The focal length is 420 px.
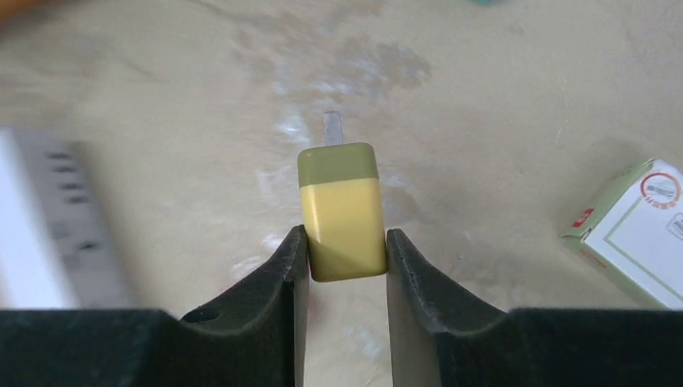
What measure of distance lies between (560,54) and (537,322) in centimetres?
25.1

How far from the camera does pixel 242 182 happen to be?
257mm

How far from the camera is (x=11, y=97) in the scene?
0.29m

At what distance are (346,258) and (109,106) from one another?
8.76 inches

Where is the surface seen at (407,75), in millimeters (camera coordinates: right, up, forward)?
(40, 71, 250)

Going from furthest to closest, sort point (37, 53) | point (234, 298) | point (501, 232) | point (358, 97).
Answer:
point (37, 53) → point (358, 97) → point (501, 232) → point (234, 298)

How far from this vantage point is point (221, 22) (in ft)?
0.89

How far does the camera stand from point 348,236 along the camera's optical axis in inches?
5.31

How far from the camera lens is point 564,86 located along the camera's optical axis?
0.24 m

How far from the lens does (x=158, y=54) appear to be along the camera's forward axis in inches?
10.85

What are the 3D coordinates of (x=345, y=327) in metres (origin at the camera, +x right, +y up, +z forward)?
(0.002, -0.077, 0.237)

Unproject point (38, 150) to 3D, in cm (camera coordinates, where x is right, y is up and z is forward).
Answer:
(-17.5, 2.5, 24.4)

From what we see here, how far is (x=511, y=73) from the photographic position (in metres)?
0.24

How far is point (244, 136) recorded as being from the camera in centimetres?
26.0

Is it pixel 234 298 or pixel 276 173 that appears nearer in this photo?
pixel 234 298

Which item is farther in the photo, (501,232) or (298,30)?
(298,30)

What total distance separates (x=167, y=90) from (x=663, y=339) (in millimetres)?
287

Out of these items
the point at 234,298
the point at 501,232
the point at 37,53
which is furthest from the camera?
the point at 37,53

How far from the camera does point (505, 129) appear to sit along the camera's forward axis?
0.24 meters

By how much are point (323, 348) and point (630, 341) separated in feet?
0.73

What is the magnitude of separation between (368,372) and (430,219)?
0.304 ft

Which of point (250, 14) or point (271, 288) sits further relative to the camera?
point (250, 14)

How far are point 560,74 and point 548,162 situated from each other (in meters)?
0.05
